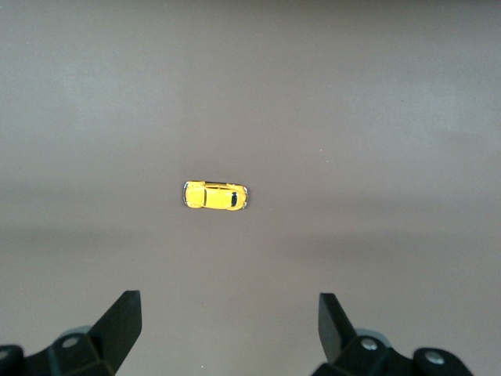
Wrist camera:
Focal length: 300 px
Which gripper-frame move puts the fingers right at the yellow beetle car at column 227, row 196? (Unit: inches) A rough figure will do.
1 to the left / 0 up / 14 forward
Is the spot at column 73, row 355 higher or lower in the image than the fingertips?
lower
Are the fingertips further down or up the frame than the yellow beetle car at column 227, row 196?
down
